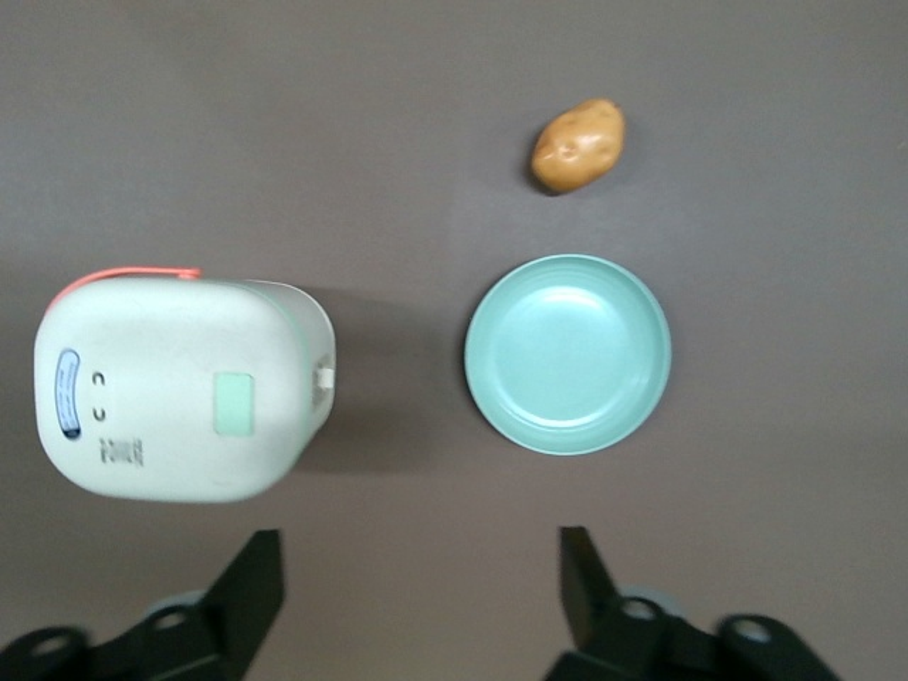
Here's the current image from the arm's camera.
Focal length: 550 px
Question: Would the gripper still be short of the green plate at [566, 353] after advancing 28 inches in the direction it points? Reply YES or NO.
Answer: NO

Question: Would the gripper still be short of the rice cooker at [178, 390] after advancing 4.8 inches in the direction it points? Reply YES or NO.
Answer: YES

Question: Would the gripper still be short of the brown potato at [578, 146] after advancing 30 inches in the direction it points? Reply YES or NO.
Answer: NO

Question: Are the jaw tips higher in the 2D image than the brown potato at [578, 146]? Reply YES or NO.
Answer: NO

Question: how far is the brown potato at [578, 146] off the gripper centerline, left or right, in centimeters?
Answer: right: 11.1

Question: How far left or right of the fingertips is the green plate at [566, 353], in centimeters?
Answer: right: 11.4

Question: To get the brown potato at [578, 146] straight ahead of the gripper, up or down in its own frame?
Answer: up

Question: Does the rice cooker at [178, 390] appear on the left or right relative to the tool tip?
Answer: left

